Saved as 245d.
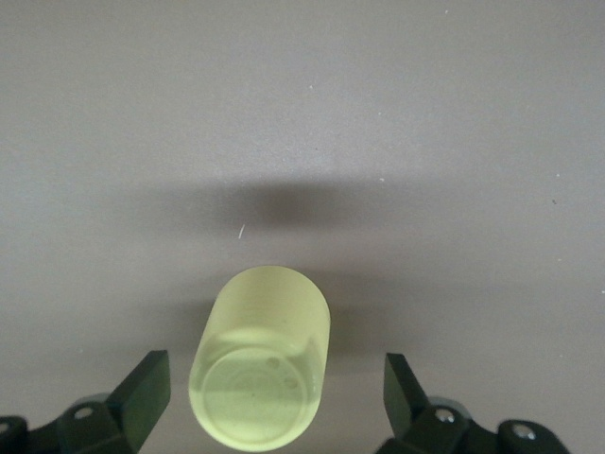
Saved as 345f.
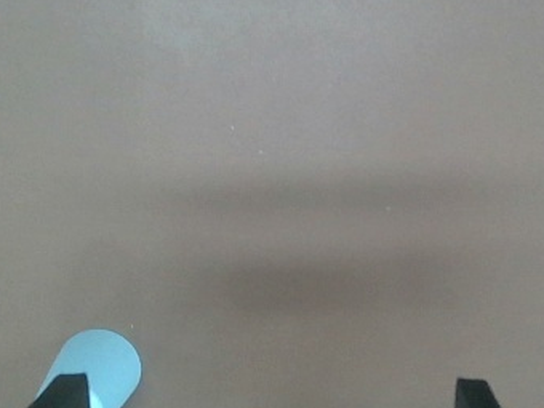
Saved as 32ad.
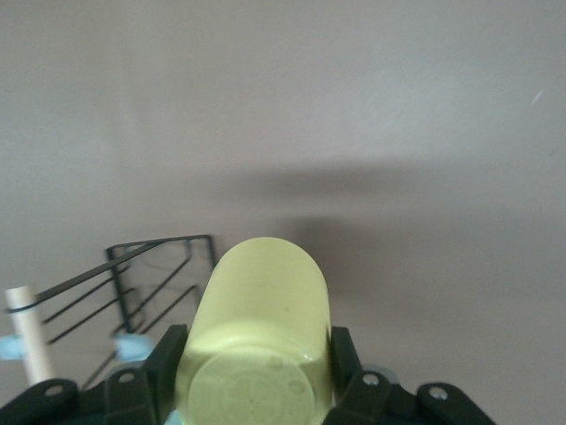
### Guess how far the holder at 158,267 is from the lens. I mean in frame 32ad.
40.9 cm

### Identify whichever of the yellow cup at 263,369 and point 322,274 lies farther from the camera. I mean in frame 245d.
point 322,274

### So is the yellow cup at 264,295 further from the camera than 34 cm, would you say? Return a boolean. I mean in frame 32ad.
false

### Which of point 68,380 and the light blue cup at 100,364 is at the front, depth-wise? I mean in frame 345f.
point 68,380

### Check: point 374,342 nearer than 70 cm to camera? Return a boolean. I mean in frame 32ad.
true

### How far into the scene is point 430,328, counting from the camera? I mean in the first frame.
23.6 cm

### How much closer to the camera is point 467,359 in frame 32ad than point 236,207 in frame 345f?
20.2 cm

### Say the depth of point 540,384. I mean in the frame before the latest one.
58.3 cm

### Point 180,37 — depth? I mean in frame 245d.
21.4 cm

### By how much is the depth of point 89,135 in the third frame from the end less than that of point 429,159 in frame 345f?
32.0 cm

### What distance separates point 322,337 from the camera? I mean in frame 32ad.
13.6 cm

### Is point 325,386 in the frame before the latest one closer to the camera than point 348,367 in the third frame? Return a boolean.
false

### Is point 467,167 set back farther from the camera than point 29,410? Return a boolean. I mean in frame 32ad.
true

